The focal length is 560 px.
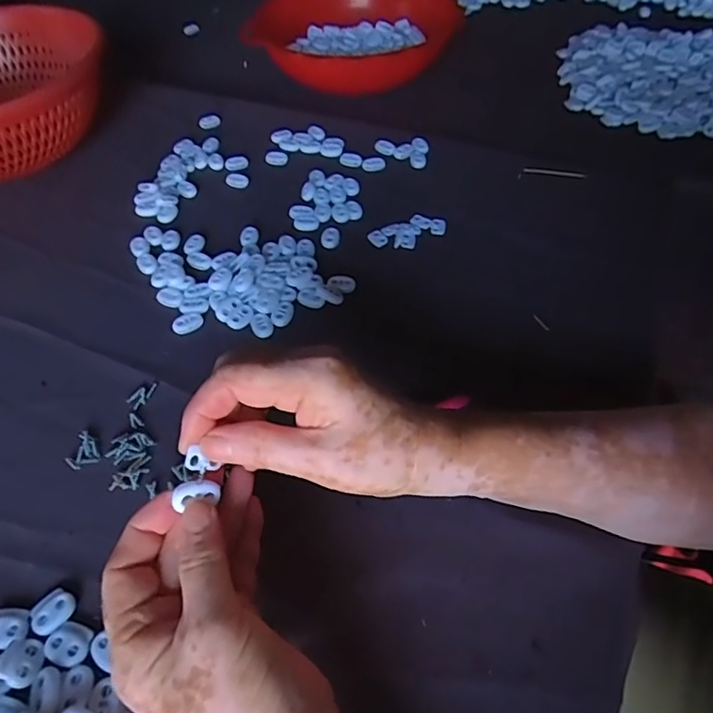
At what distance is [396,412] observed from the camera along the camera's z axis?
0.829 feet

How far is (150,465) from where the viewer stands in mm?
344

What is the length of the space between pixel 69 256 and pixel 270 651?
39.6 centimetres

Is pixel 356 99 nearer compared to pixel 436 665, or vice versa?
pixel 436 665

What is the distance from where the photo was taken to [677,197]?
1.717ft

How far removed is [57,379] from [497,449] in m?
0.31

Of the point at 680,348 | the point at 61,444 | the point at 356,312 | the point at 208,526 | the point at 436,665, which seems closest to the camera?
the point at 208,526

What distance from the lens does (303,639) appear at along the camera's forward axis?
26.7cm

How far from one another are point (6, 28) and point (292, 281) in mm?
467

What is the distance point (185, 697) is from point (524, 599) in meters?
0.18

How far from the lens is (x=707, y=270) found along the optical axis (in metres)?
0.53

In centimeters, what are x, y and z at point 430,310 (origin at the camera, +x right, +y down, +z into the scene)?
(5.8, -3.6, 43.5)

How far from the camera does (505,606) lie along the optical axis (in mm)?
295

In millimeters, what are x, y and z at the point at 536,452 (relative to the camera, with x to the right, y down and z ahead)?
(88, 47, 273)

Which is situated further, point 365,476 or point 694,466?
point 694,466

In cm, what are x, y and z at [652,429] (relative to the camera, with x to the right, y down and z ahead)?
(15.4, 3.8, 29.0)

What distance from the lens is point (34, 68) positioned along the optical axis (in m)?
0.62

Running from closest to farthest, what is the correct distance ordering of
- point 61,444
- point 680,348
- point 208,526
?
point 208,526 < point 61,444 < point 680,348

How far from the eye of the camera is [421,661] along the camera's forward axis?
272 mm

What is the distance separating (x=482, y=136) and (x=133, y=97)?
0.40m

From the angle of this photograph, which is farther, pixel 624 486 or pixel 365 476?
pixel 624 486

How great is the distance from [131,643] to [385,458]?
4.93 inches

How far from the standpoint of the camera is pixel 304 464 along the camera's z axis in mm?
245
